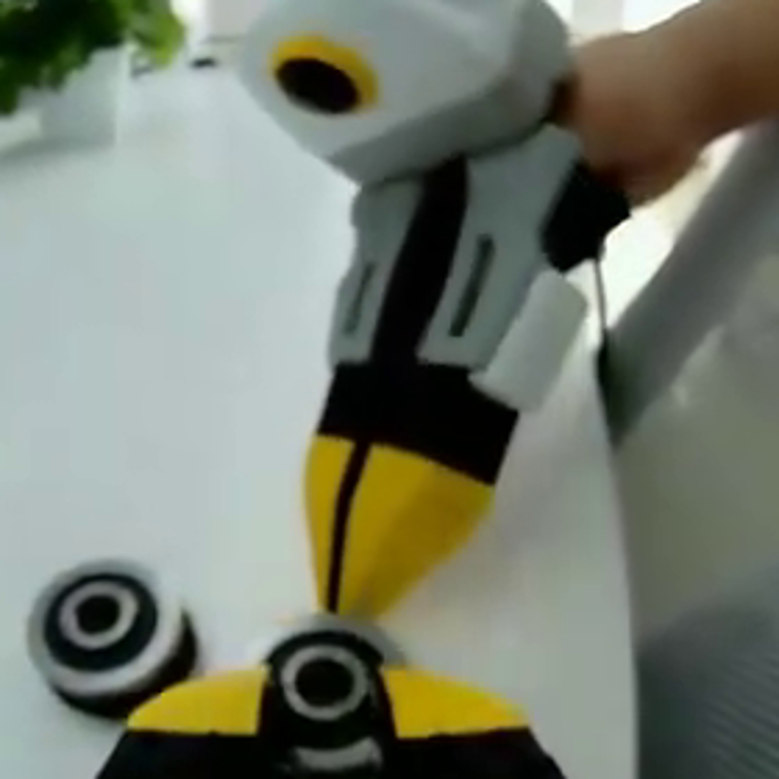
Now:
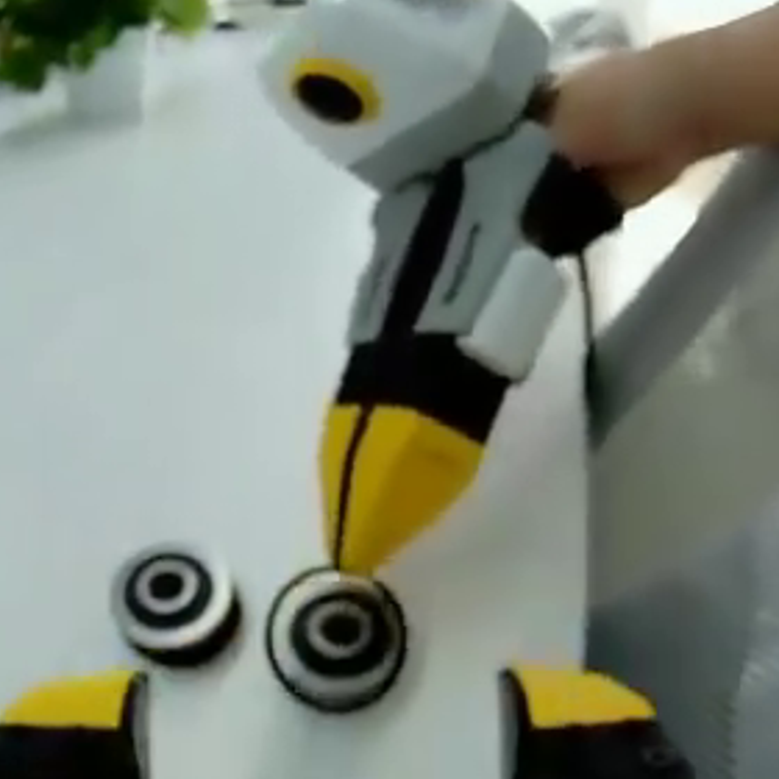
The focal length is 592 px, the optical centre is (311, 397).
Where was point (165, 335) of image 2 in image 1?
[122, 341]
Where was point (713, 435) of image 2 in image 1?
[752, 426]
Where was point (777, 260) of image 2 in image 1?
out of view
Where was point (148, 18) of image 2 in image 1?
[122, 39]
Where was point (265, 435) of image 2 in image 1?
[231, 445]
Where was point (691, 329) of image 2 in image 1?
[713, 315]
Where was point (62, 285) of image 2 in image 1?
[17, 295]
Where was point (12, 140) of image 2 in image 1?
out of view
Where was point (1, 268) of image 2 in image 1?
out of view
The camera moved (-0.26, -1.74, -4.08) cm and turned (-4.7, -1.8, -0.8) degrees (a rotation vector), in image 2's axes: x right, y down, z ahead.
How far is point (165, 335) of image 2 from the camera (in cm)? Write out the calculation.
Match in image 1: (122, 341)
Lens distortion: small
With the camera's turn undone = (122, 341) rotated by (4.7, 1.8, 0.8) degrees = (141, 290)
Disparity in y = 290 − 335 = -45 px
Pixels from centre = 290 − 397 = -107 px
Depth = (focal length × move down − pixels from centre × move ahead) ÷ disparity = (592 × (-1.74) − (-107) × (-4.08)) ÷ (-45) = (-1030.08 − 436.56) ÷ (-45) = -1466.64 ÷ (-45) = 32.6 cm
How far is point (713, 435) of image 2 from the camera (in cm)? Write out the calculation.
Match in image 1: (752, 426)
Lens distortion: too large to triangulate
Estimated depth ≈ 21.4 cm
